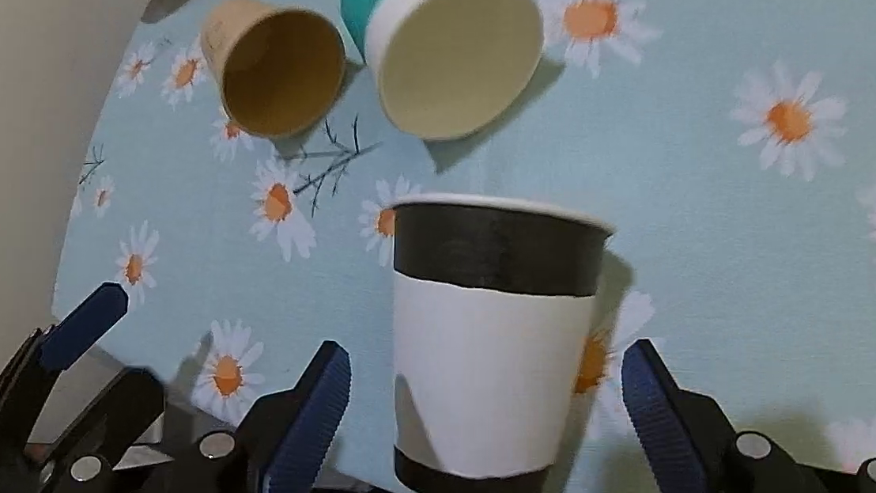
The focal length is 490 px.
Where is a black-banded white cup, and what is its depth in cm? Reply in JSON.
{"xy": [494, 279], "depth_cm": 12.9}
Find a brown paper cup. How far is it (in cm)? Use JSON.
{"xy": [279, 62], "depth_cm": 23.8}
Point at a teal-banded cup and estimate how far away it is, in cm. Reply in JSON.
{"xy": [450, 40], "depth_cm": 17.1}
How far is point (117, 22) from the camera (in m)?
0.56
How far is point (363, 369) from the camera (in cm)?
20.8
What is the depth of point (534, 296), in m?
0.13
